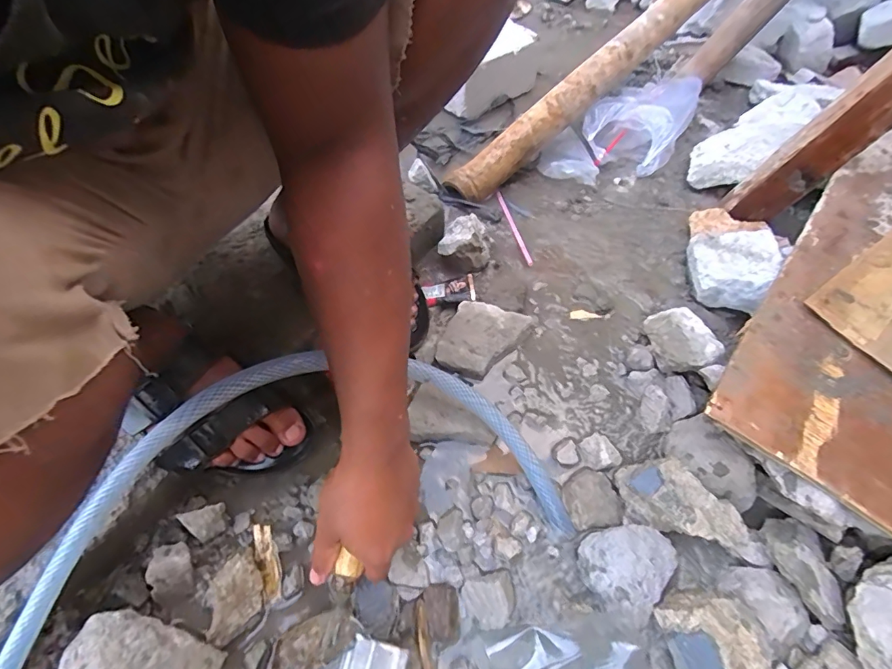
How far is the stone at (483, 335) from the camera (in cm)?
54.9
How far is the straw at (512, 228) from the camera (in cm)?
69.5
